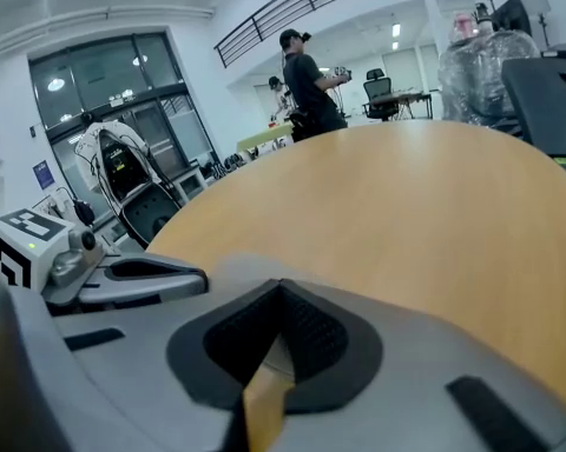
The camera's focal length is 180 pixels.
[request] I want the one farther from the camera, the spot at pixel (342, 199) or the spot at pixel (125, 92).
a. the spot at pixel (342, 199) b. the spot at pixel (125, 92)
[reply] b
[request] Which is closest to the camera between the spot at pixel (432, 212) and the spot at pixel (202, 105)?
a. the spot at pixel (202, 105) b. the spot at pixel (432, 212)
[reply] b
[request] Which has the lower depth value, the spot at pixel (198, 95) or the spot at pixel (436, 158)?
a. the spot at pixel (198, 95) b. the spot at pixel (436, 158)
[reply] b
[request] How much distance lies between the spot at pixel (127, 276) and the spot at pixel (198, 95), point to point?
a. 257.1 cm b. 553.8 cm c. 119.4 cm d. 55.4 cm
[reply] b
